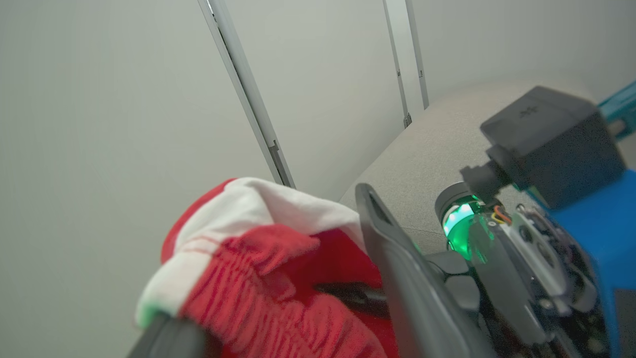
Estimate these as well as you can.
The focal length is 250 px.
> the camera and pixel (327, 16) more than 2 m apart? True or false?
false
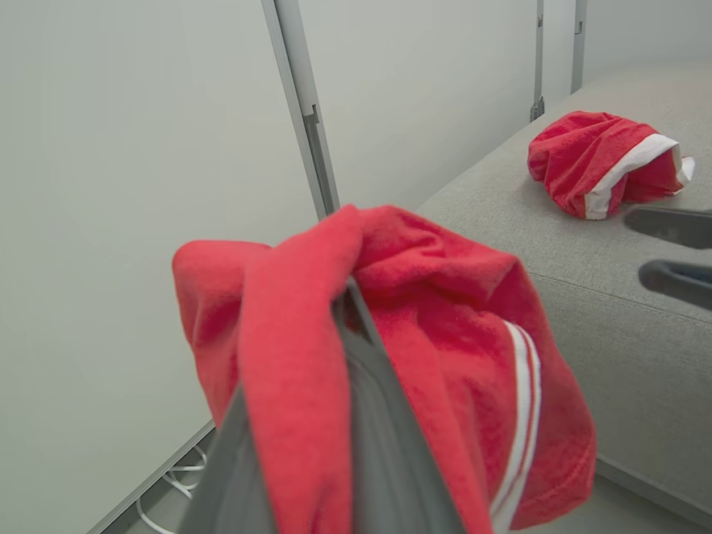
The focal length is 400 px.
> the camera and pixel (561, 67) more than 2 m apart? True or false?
false
